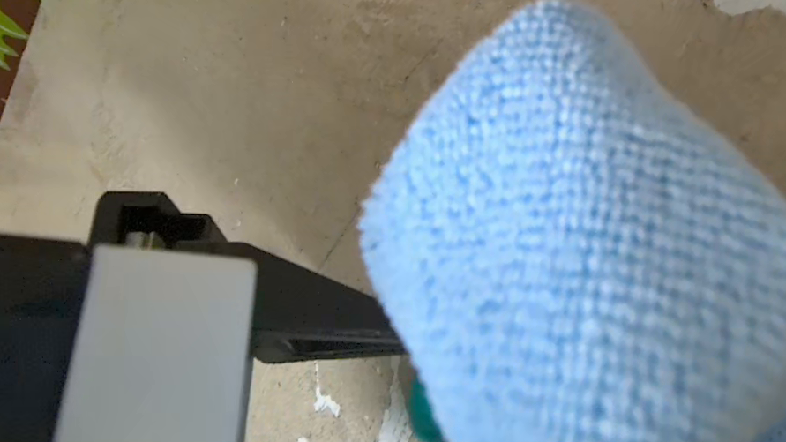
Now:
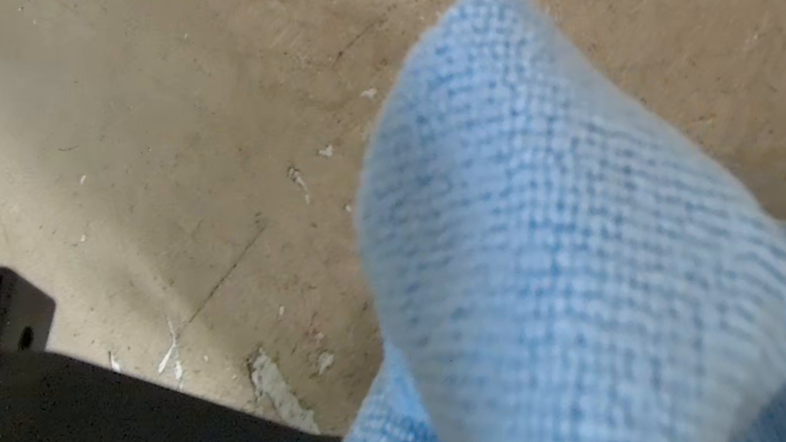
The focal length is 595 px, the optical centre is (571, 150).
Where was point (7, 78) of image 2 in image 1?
[179, 110]
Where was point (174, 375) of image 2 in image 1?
hidden
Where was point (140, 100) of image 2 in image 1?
[272, 120]
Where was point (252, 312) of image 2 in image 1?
[355, 267]
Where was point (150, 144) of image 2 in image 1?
[280, 152]
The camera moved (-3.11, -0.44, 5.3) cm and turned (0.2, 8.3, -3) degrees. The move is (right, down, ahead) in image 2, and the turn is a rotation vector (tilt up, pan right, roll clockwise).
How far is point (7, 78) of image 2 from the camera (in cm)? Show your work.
In image 1: (179, 110)
Lens distortion: small
Corrected for the turn = (179, 110) rotated by (-0.2, -8.3, 3) degrees = (45, 82)
Shift in x = 45 − 7 = 38 px
Pixels from centre = 45 − 571 = -526 px
Depth = (focal length × move right − pixels from centre × move ahead) ÷ shift = (595 × (-3.11) − (-526) × 5.3) ÷ 38 = (-1850.45 − (-2787.8)) ÷ 38 = 937.35 ÷ 38 = 24.7 cm
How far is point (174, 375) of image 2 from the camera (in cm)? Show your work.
In image 1: hidden, so can't triangulate
Depth by eye ≈ 18.0 cm
